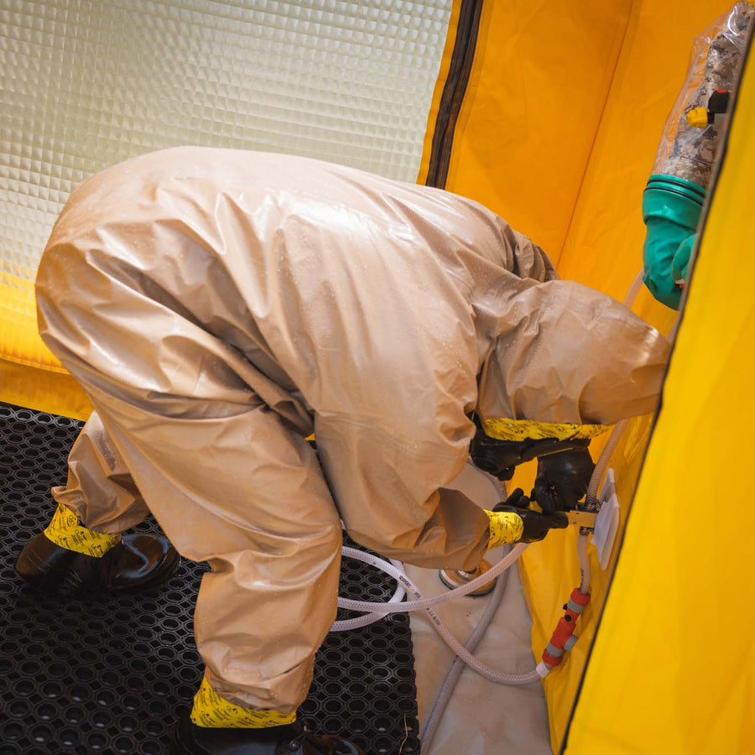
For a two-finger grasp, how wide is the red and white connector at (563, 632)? 0.04 m
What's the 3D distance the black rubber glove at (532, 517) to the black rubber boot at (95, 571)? 0.84 m
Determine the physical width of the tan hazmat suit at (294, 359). 0.82 m
